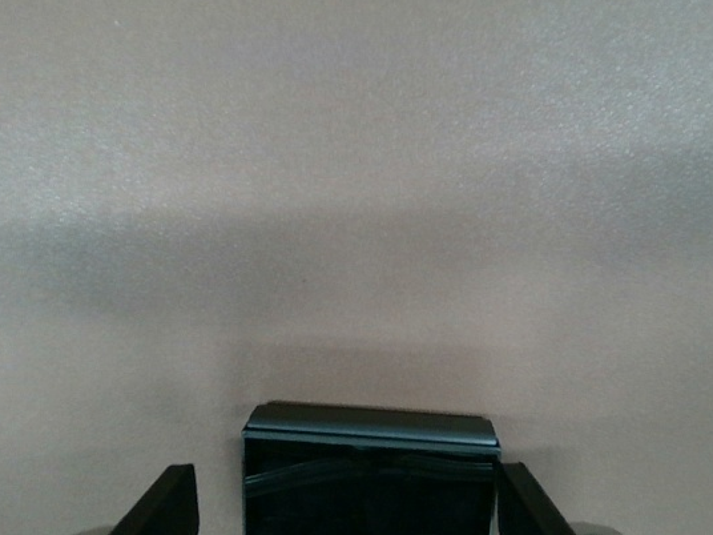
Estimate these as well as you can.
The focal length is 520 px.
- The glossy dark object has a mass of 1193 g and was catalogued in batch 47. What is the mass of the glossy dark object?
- The glossy dark object has a mass of 1193 g.
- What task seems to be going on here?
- Possibly gripping or positioning a dark object
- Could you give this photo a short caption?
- Glossy dark object against a pale surface
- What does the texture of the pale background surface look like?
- It has a fine, slightly speckled grain with soft, blurry patches of light and shade.
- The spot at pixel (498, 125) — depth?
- 0.135 m
